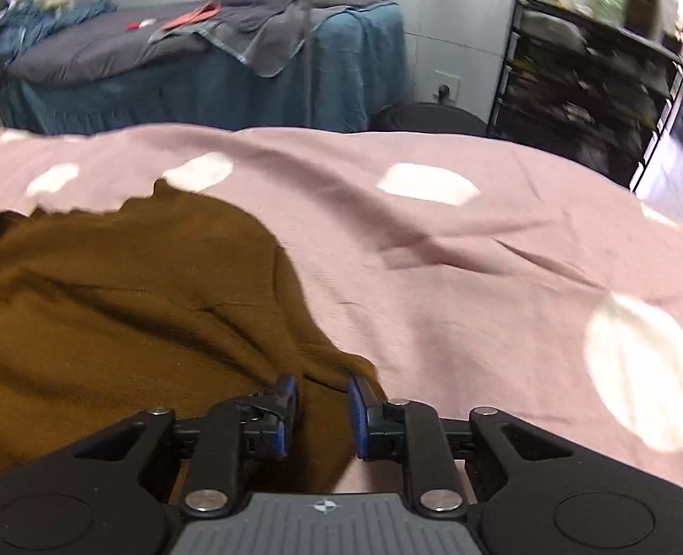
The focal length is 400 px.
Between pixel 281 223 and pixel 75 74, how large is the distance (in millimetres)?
1068

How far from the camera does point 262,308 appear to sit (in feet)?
0.53

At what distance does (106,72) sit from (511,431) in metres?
1.09

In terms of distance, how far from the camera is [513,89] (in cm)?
68.2

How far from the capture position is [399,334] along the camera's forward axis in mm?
174

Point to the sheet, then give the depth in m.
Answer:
(460, 285), 0.174 m

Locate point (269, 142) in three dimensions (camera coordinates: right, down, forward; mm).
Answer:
(-56, -108, 302)

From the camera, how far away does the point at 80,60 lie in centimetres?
82.1

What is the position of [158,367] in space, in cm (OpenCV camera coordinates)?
(-7.1, 3.5, 14.1)

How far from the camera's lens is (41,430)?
116mm

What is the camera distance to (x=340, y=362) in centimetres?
14.2

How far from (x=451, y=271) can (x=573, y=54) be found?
656mm

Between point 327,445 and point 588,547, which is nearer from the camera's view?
point 588,547

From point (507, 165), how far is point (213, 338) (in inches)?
8.56

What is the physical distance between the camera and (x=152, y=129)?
0.38 m

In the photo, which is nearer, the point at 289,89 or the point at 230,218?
the point at 230,218

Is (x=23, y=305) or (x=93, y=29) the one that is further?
(x=93, y=29)

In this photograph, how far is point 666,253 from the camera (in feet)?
0.49

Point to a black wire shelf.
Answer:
[584, 81]
